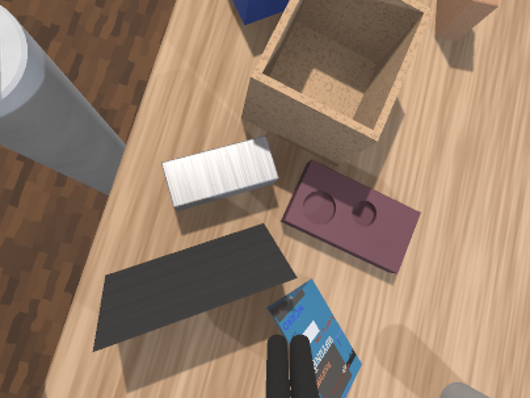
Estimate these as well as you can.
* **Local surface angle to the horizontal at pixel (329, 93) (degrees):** 0
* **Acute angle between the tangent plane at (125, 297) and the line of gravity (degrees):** 28
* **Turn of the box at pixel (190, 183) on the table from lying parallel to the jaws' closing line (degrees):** 17
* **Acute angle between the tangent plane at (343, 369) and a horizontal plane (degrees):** 47
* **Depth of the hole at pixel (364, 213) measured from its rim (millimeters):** 7
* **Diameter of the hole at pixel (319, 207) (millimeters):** 26
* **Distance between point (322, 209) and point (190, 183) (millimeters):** 102
